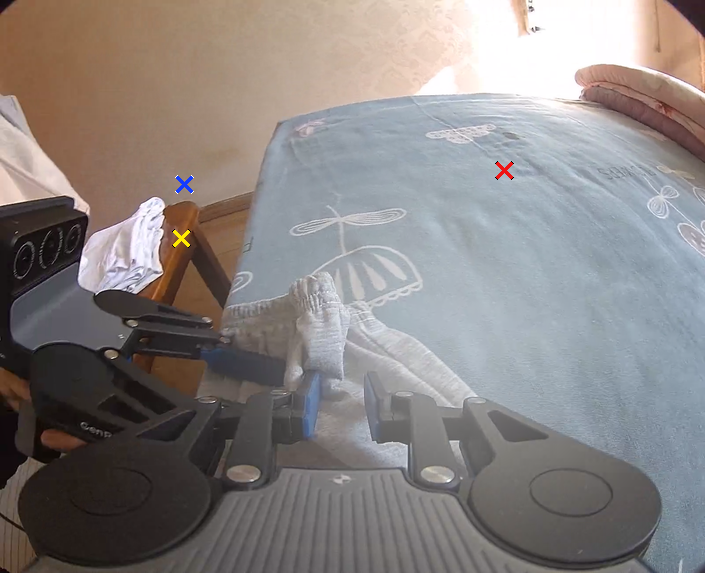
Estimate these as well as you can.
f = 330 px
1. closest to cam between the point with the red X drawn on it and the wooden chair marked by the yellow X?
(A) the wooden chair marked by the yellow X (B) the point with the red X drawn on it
(B)
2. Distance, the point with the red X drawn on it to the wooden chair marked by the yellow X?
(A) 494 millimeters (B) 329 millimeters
(A)
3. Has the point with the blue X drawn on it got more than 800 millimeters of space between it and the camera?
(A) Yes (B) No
(A)
